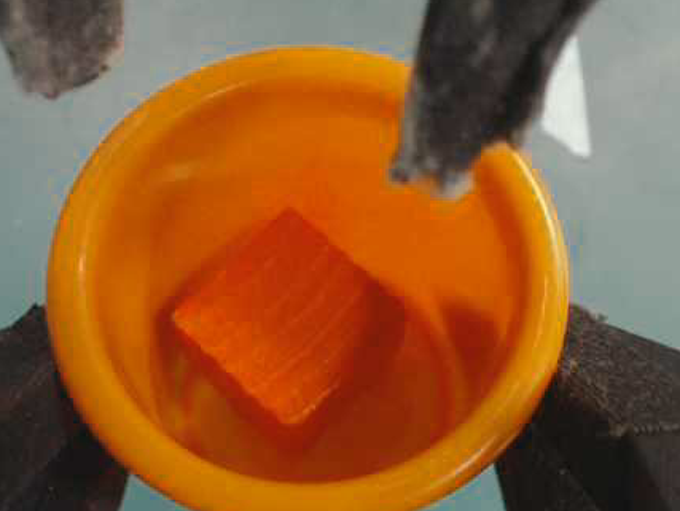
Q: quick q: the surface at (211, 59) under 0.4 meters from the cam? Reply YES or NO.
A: YES
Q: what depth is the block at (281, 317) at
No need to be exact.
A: ~0.14 meters
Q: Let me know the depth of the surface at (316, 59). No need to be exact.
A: ~0.13 meters
